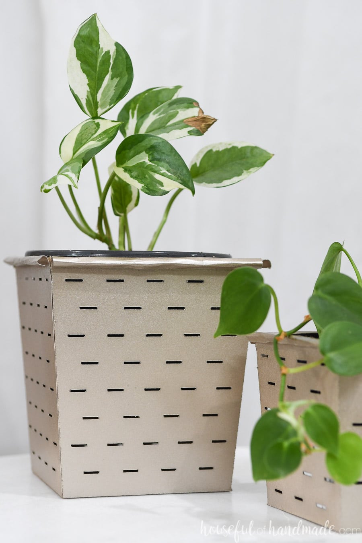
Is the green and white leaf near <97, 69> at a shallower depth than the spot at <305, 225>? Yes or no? yes
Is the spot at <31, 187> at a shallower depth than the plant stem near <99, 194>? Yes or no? no
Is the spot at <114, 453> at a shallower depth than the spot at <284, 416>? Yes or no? no
